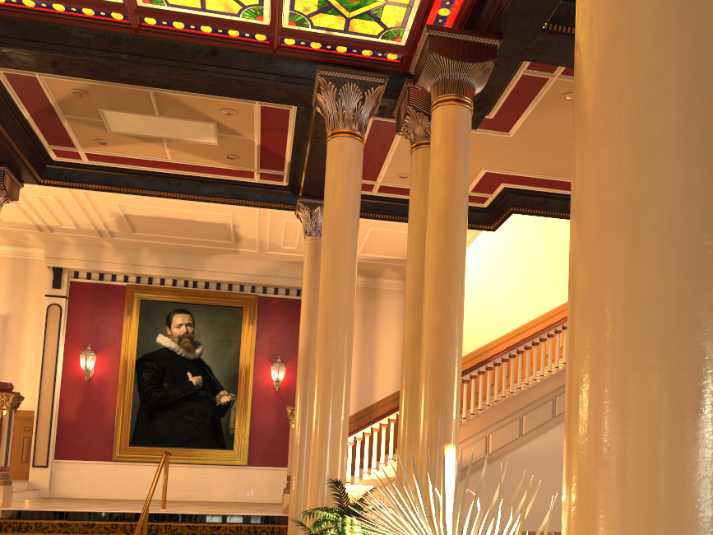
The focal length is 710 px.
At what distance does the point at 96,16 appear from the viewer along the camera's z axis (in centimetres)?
714

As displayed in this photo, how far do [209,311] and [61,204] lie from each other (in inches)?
138

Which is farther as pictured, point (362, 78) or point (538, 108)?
point (538, 108)

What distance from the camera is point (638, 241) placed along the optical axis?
102 centimetres

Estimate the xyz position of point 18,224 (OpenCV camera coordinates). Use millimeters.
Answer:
(-5922, -691, 13312)

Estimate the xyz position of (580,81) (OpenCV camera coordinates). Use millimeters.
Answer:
(360, -296, 1225)

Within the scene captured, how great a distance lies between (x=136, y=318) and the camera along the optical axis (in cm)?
1435

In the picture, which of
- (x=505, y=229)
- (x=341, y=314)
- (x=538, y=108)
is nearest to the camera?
(x=341, y=314)

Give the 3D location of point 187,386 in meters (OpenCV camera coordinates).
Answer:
(-3.32, 2.33, 14.14)

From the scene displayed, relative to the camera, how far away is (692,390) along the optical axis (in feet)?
3.04

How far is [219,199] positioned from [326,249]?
4.14 meters

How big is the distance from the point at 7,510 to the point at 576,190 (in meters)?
10.5

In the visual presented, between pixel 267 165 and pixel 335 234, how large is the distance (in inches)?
137

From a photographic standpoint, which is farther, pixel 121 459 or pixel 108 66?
pixel 121 459

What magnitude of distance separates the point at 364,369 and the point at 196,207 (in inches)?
198

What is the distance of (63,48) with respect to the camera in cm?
722

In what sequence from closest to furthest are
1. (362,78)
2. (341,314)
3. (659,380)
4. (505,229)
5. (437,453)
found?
(659,380)
(437,453)
(341,314)
(362,78)
(505,229)

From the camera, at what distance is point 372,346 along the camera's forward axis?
1513 cm

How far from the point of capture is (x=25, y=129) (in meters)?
9.33

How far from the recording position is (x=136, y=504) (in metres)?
11.8

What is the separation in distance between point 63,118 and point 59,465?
23.8 ft

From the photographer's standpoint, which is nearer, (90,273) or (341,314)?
(341,314)

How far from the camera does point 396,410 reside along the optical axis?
11.0m
